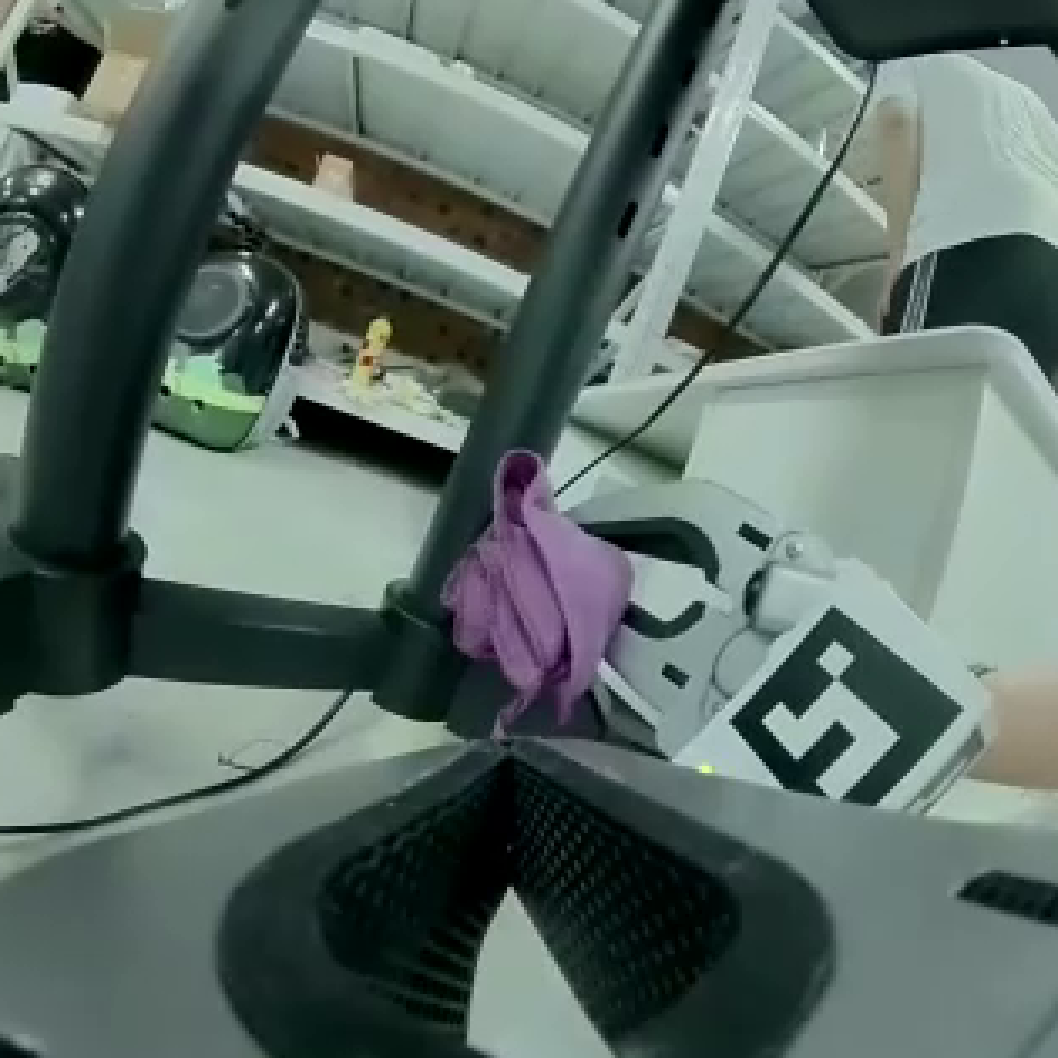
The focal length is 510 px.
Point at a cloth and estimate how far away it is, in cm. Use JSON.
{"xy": [539, 592], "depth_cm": 20.6}
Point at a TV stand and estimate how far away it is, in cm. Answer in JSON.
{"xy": [169, 223], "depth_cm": 15.5}
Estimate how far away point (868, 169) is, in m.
1.616
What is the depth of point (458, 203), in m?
1.724
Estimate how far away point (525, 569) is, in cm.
21.0
